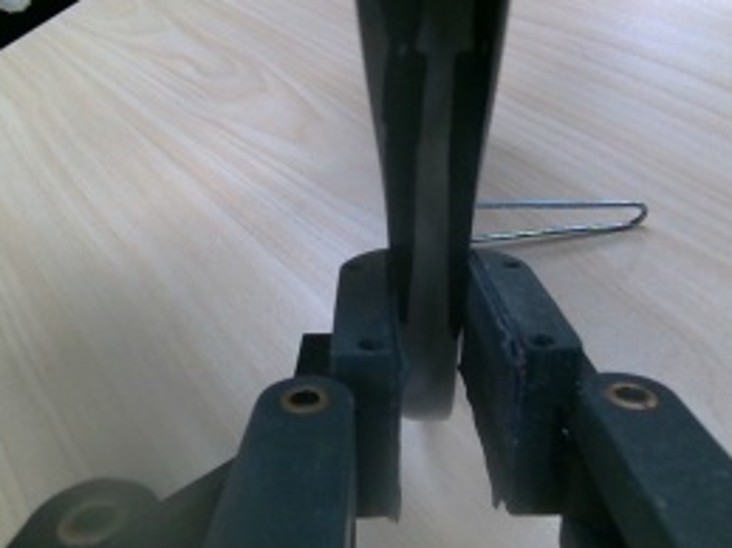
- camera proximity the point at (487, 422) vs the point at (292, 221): the point at (487, 422)
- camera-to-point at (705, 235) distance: 8.4 in
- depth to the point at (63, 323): 10.6 in
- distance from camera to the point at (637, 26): 11.3 in
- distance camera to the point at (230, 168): 11.9 in
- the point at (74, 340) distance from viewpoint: 10.3 in
